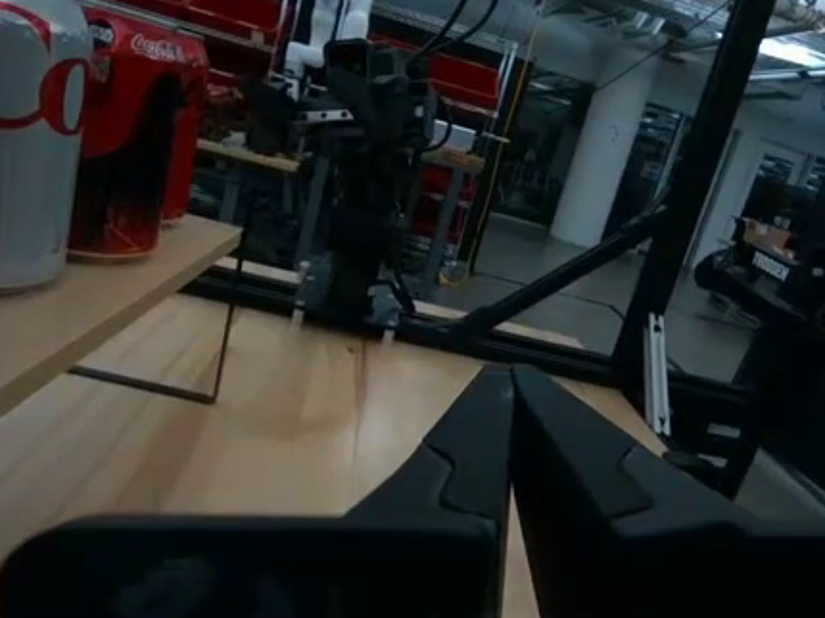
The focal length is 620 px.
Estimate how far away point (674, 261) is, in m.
0.763
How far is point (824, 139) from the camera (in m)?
4.886
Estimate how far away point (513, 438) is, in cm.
8.1
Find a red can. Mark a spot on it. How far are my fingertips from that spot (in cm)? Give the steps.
Where the fingertips would meet: at (514, 396), depth ≈ 11.0 cm
Red can: at (135, 89), depth ≈ 29.0 cm
Ahead = object depth - fingertip depth = 29.0 - 11.0 = 18.0 cm
Right of the fingertips ≈ -16.1 cm
Down from the fingertips ≈ -11.3 cm
Straight-line distance = √(ahead² + right² + down²) = √(18.0² + (-16.1)² + (-11.3)²) = 26.7 cm
